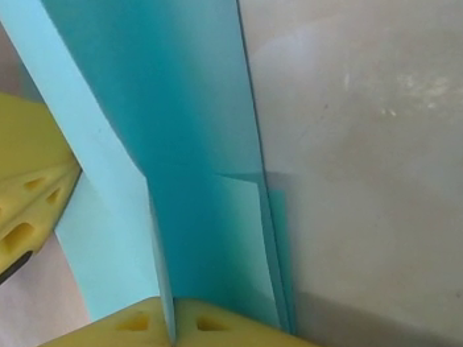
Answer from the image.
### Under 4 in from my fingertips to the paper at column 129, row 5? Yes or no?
yes

